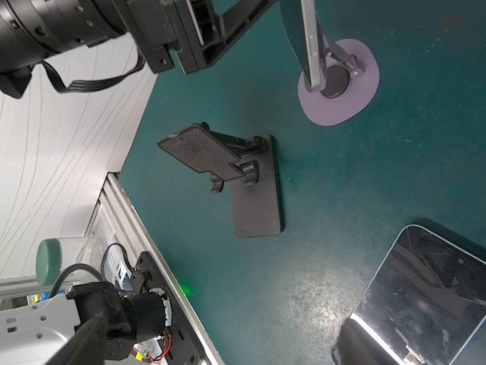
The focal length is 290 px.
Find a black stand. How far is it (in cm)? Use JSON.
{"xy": [236, 161], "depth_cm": 30.3}
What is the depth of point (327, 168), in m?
0.304
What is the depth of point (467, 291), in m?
0.211
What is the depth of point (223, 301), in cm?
38.2
